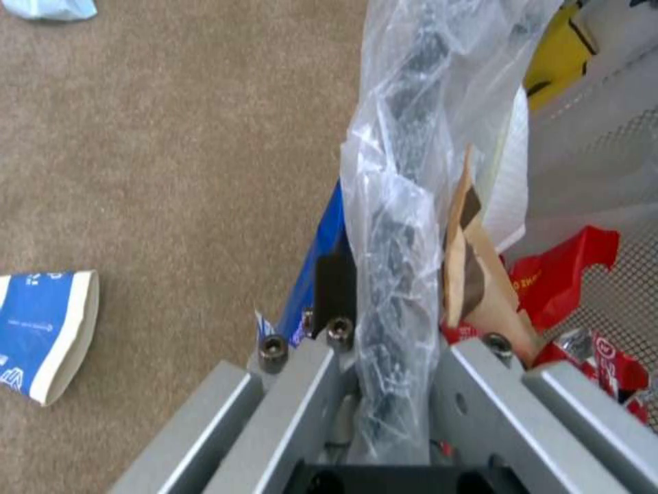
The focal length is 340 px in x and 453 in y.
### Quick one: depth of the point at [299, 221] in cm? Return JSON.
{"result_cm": 46}

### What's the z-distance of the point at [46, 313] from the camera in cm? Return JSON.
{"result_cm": 38}

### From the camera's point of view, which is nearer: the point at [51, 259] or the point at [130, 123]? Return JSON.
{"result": "point at [51, 259]"}

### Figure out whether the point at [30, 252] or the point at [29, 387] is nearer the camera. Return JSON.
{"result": "point at [29, 387]"}

